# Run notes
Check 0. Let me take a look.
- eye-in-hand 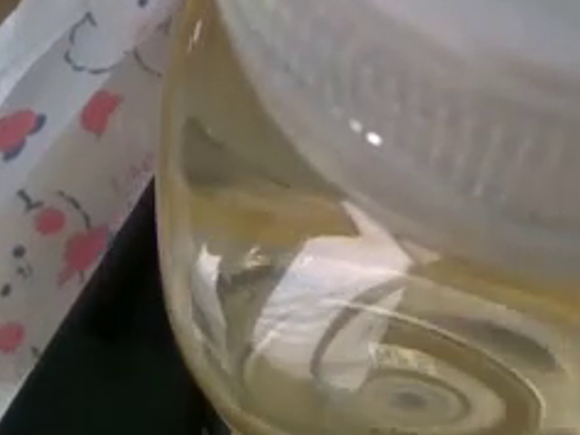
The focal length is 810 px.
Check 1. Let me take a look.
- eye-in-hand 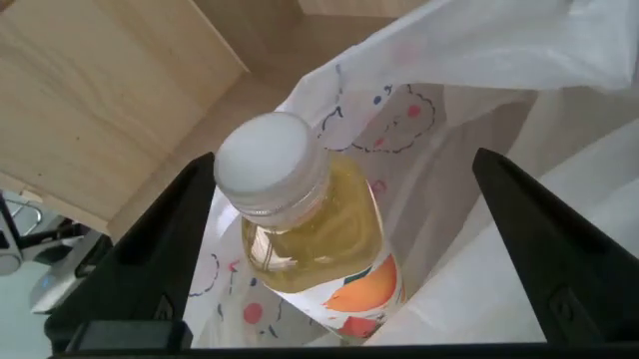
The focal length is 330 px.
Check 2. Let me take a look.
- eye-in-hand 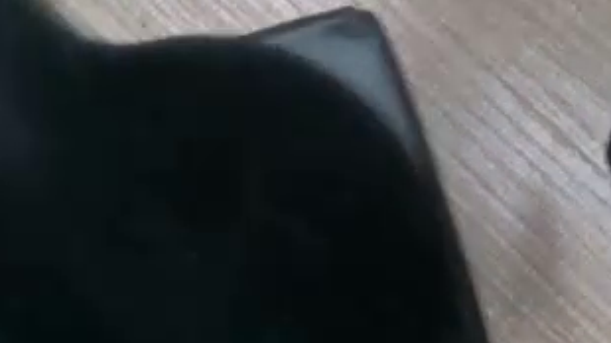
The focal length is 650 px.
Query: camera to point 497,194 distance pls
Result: 0.158 m.
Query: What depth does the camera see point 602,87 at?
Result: 0.157 m.
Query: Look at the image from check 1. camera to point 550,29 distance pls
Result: 0.157 m.
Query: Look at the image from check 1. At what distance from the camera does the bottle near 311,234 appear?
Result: 0.122 m.
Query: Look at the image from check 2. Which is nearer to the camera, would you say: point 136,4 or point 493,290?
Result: Point 493,290.
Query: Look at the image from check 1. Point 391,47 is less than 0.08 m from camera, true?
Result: No.
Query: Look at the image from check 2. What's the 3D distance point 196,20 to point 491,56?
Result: 0.082 m.
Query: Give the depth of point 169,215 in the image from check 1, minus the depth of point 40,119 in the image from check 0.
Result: -0.321 m.
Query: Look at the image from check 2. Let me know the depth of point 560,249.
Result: 0.152 m.
